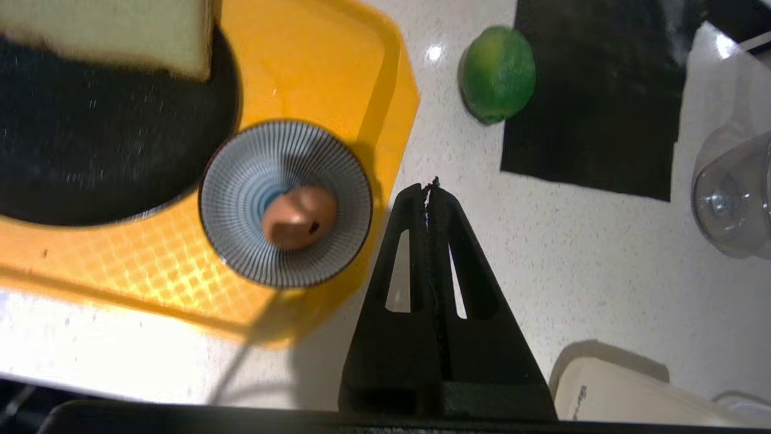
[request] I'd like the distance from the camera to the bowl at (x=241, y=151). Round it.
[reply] 27 cm.
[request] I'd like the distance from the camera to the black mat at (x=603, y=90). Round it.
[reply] 45 cm.
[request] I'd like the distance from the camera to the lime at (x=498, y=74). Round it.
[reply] 34 cm.
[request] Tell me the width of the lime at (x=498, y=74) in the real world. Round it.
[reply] 7 cm.
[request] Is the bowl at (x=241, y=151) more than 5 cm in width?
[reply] Yes.
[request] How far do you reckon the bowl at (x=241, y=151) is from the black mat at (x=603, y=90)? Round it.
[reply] 41 cm.
